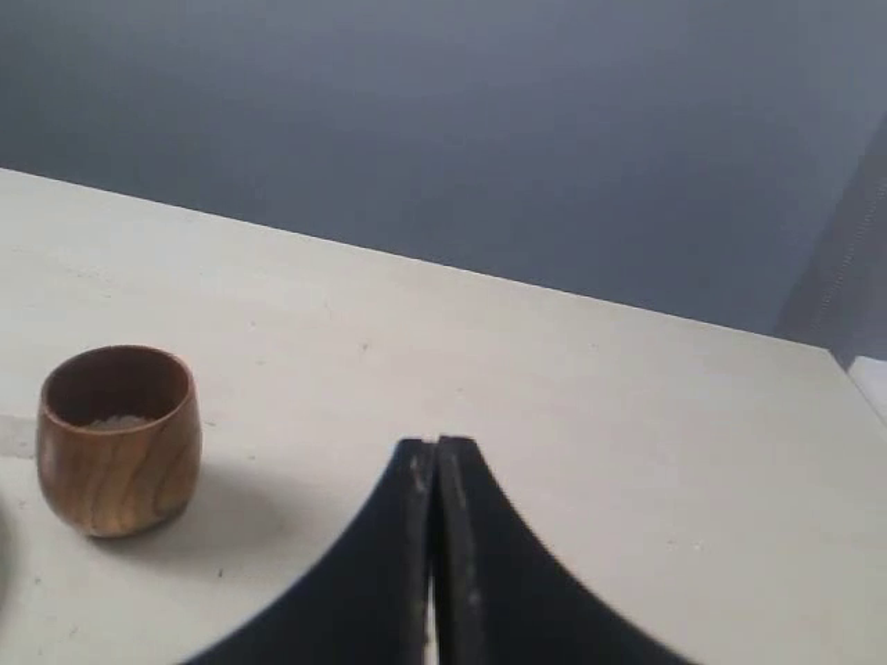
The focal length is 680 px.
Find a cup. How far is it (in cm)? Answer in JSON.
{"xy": [112, 488], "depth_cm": 31.3}
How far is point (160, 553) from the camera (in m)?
0.34
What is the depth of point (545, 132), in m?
0.87
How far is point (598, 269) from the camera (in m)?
0.95
